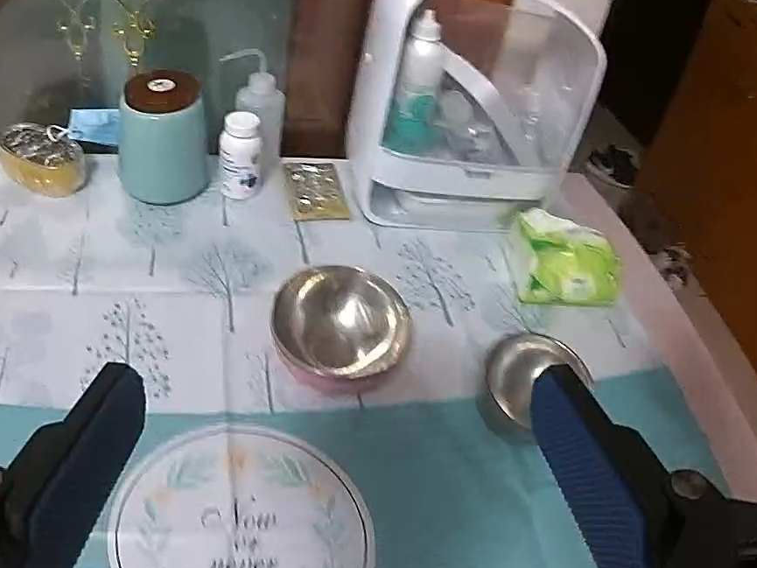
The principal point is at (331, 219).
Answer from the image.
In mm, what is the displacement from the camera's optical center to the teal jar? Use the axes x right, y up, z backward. (-187, 94, -570)
